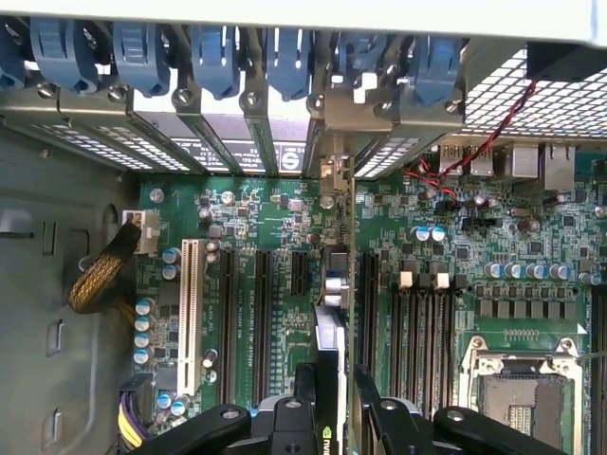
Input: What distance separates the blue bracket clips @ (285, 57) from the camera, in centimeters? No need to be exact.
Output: About 10 cm.
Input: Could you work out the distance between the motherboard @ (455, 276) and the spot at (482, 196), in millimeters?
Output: About 50 mm.
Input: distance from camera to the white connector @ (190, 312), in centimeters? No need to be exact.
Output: About 21 cm.
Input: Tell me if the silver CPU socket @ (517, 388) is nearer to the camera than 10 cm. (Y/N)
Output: N.
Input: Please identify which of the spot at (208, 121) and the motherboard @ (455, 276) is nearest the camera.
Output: The spot at (208, 121).
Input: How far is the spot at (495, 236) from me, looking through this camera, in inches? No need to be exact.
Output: About 9 in.
